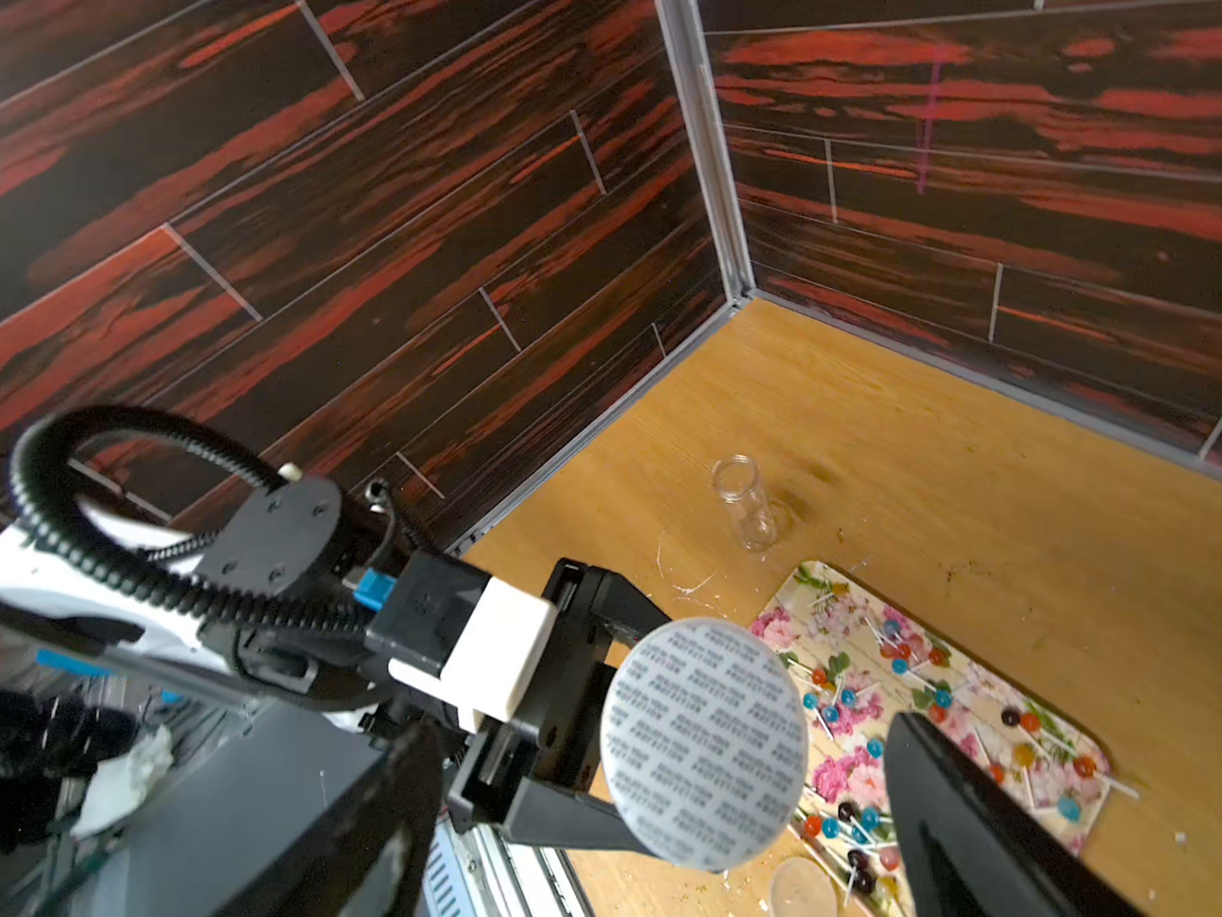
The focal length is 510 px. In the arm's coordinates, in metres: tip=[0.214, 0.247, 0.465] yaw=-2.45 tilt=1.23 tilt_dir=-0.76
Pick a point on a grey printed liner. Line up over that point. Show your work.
Grey printed liner: pixel (704, 743)
Going straight down, the gripper lands at: (699, 787)
Error right in the image ≈ 0.002 m
Error up in the image ≈ 0.009 m
Image right, in the arm's axes = (cos(yaw), sin(yaw)) = (cos(-2.45), sin(-2.45)) = (-0.770, -0.638)
Image up, in the arm's axes = (-sin(yaw), cos(yaw)) = (0.638, -0.770)
Move = error right * image right + error up * image up = 0.002 * (-0.770, -0.638) + 0.009 * (0.638, -0.770) = (0.004, -0.008) m
Target = tip + move = (0.214, 0.247) + (0.004, -0.008) = (0.218, 0.239) m
Distance to move = sqrt(0.004^2 + (-0.008)^2) = 0.009 m
Lined up before the move (within 0.02 m)? 0.009 < 0.02, so yes
